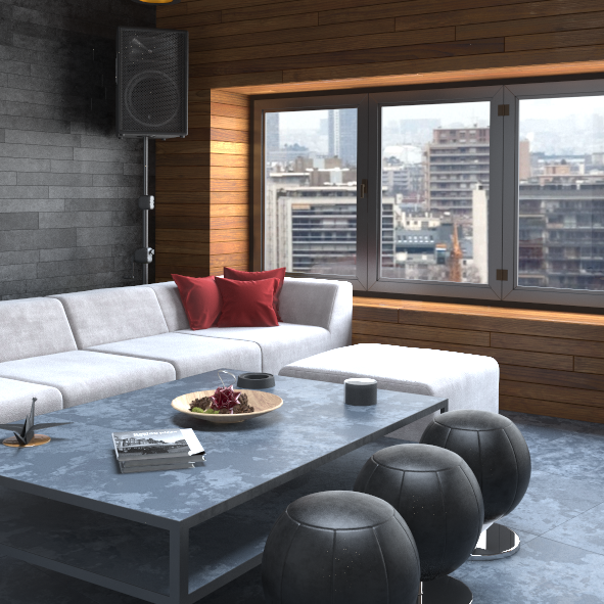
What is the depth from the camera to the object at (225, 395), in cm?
324.0
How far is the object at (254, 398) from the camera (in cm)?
322.3
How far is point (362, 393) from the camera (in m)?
3.440
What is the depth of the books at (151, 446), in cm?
272.3
